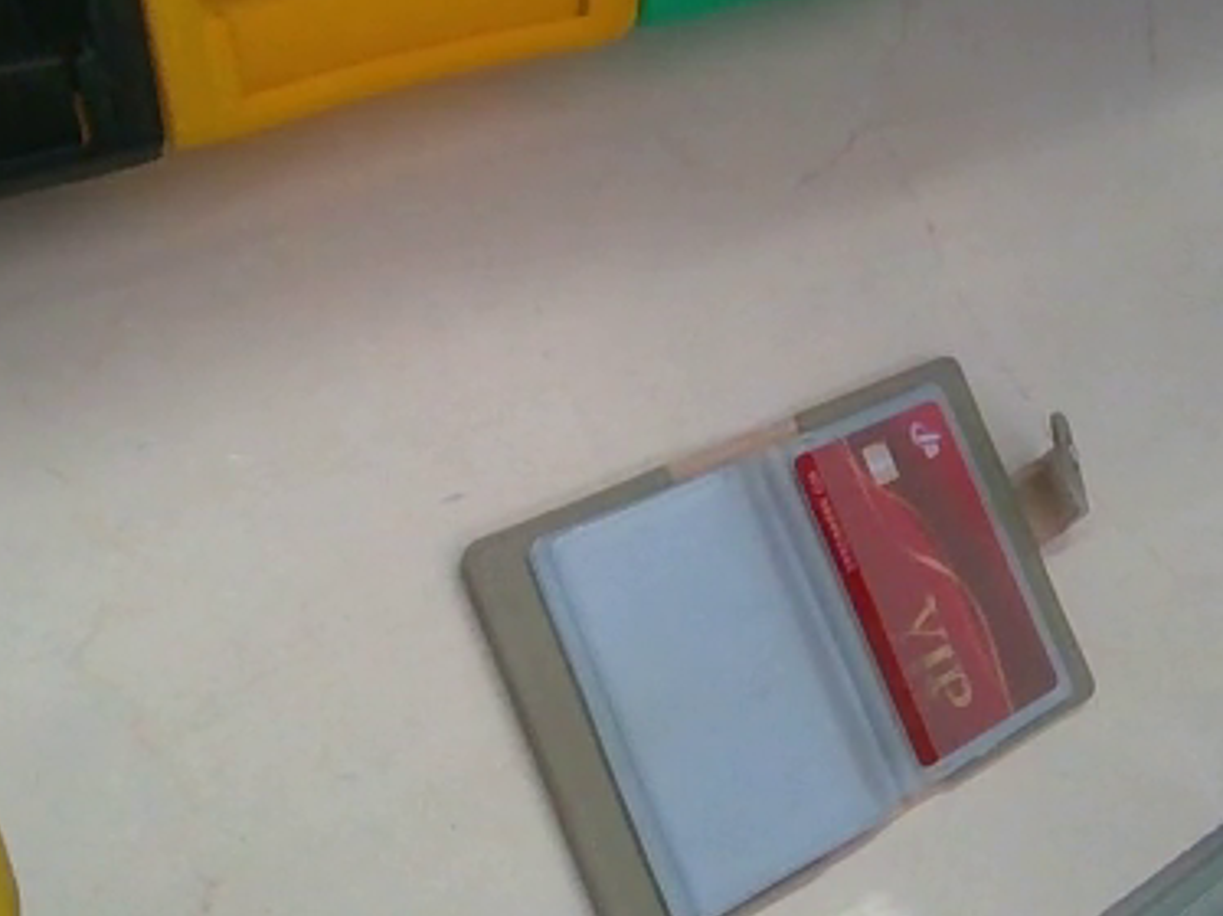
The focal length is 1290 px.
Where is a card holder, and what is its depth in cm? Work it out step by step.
Position in the image: (783, 633)
Edge pixels: (710, 457), (859, 834)
Size in the image = sqrt((859 - 710)**2 + (834 - 457)**2) = 405 px
Actual size ~ 9.9 cm
Distance from the camera = focal length * actual size / size in the image = 1290 * 9.9 / 405 = 31.5 cm
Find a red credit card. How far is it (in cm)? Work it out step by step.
Position in the image: (894, 492)
Edge pixels: (865, 429), (992, 727)
Size in the image = sqrt((992 - 865)**2 + (727 - 429)**2) = 324 px
Actual size ~ 8.5 cm
Distance from the camera = focal length * actual size / size in the image = 1290 * 8.5 / 324 = 33.8 cm
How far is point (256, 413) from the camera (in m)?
0.287
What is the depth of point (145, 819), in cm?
25.6
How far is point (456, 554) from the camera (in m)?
0.297
